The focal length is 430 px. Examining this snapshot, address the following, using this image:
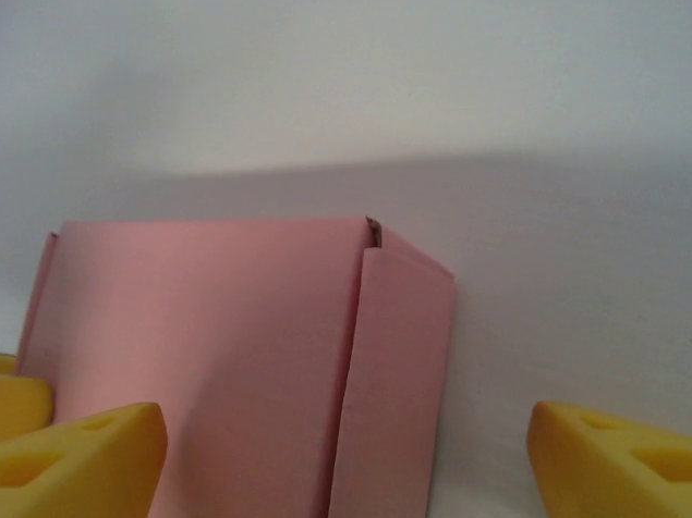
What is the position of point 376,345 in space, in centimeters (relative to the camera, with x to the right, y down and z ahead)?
(0.6, 1.7, 8.4)

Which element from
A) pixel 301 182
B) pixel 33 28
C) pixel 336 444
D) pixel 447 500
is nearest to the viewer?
pixel 336 444

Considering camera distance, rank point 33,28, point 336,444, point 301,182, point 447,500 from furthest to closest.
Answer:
1. point 33,28
2. point 301,182
3. point 447,500
4. point 336,444

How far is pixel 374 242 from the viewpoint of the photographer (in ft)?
0.280

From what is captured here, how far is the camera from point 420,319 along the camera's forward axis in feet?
0.316

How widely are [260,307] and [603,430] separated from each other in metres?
0.071

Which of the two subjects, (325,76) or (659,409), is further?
(325,76)

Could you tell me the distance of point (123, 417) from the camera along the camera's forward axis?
3.22 inches

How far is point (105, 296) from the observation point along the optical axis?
0.134 m

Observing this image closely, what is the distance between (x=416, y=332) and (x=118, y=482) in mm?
64

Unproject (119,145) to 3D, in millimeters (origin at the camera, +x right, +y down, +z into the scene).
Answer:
(-127, -64, 238)

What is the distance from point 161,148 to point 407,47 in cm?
13.4

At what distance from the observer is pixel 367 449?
0.271 feet

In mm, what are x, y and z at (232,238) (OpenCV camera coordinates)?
(-28, -5, 105)

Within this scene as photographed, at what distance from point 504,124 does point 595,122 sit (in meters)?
0.022

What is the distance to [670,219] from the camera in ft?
0.287

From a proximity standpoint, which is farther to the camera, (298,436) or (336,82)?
(336,82)

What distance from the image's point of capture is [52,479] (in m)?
0.062

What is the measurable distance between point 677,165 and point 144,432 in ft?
0.404

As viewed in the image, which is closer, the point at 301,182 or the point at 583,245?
the point at 583,245

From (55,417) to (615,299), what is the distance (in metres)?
0.163

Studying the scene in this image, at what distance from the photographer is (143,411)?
8.5cm

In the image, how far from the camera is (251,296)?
0.097 m
